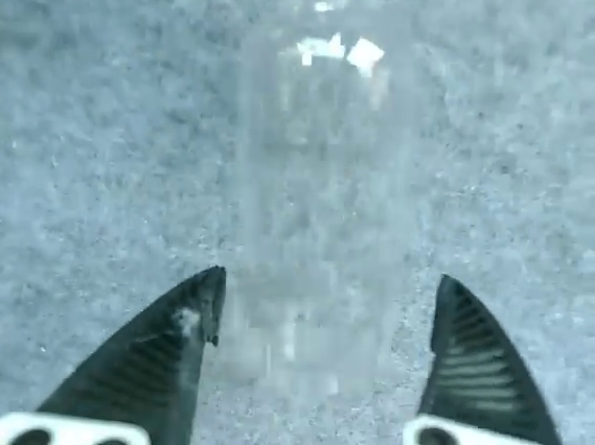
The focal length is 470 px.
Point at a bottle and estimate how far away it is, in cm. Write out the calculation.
Location: (328, 125)
Endpoints: (239, 168), (411, 176)
Size in pixels = √((411 − 239)² + (176 − 168)²) = 172 px
Real size ≈ 5.9 cm
Depth = focal length × real size ÷ size in pixels = 470 × 5.9 ÷ 172 = 16.1 cm
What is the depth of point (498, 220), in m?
0.166
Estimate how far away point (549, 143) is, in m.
0.158
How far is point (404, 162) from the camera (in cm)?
15.9
